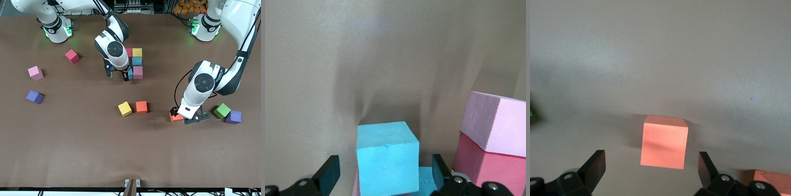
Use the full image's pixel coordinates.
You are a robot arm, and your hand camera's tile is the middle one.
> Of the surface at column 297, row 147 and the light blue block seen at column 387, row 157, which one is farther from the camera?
The surface at column 297, row 147
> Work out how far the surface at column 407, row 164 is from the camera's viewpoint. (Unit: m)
About 0.152 m
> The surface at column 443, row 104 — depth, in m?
About 0.215 m
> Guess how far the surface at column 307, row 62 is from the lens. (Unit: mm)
About 173 mm
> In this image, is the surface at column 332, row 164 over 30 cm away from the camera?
No
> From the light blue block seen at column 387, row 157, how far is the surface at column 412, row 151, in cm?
About 2.4 cm
